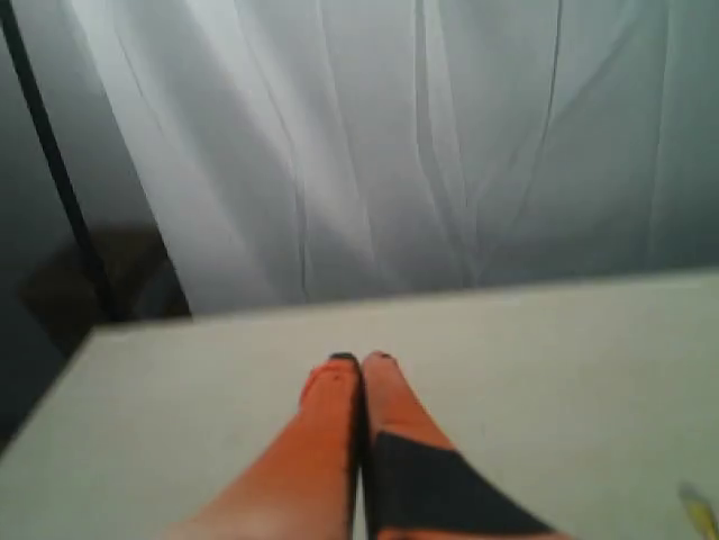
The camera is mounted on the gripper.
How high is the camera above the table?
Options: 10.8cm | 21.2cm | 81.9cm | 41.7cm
41.7cm

